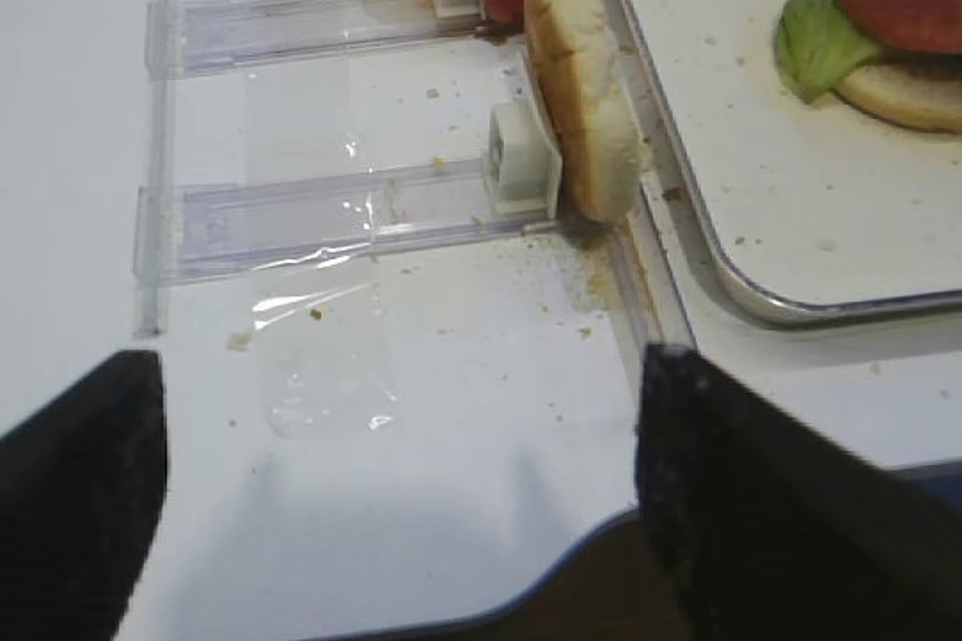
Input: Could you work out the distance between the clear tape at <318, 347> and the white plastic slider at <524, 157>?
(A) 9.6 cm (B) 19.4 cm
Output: A
